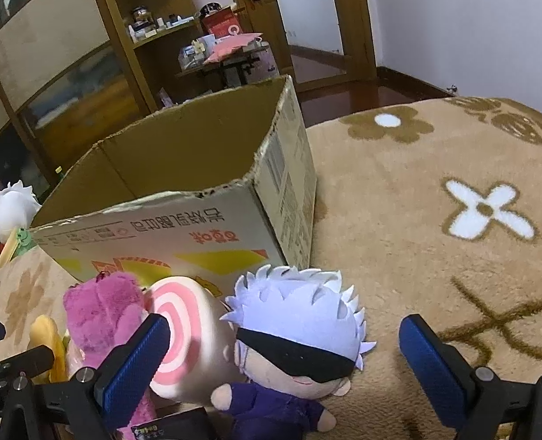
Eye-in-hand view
What's the range from the camera to the pink-swirl round plush located at <185, 333> in m?
=> It's about 0.132 m away.
Compute the norm of the vector from the spot at pixel <209, 366> to the pink-swirl round plush located at <185, 333>. In m, please.
=> About 0.023 m.
Which has the larger depth value, the spot at pixel <236, 22> or the spot at pixel <209, 366>?
=> I'd go with the spot at pixel <236, 22>.
What's the camera depth reading for the spot at pixel <144, 179> in m?
=> Estimated at 0.304 m.
the camera and the spot at pixel <73, 238> less than 0.3 m apart? Reply YES or NO.
=> YES
